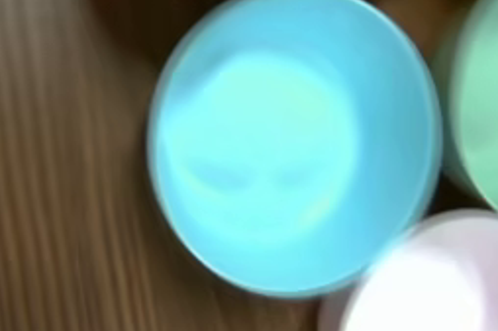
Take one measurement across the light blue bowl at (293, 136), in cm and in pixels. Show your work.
True size ≈ 11.9 cm
Edges: (188, 34), (393, 239)
Size in pixels = √((393 − 188)² + (239 − 34)²) = 290 px
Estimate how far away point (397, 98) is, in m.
0.270
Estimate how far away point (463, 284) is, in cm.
33.0
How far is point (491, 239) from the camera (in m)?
0.292
